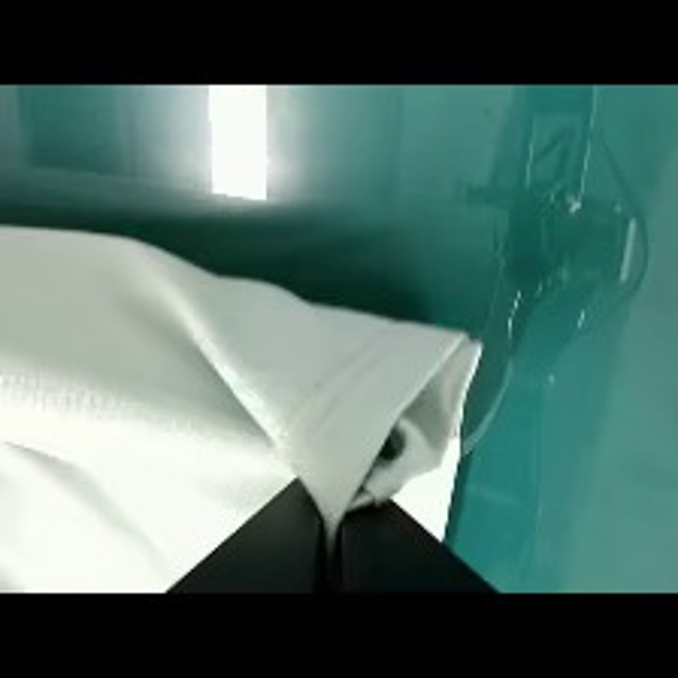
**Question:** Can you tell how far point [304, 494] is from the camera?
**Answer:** Estimated at 14.1 cm.

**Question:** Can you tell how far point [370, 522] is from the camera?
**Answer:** Estimated at 12.8 cm.

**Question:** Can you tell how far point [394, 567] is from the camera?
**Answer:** Estimated at 11.0 cm.

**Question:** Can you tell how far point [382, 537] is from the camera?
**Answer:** Estimated at 12.2 cm.

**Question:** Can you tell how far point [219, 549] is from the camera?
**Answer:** Estimated at 11.8 cm.

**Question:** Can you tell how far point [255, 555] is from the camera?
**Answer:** Estimated at 11.5 cm.

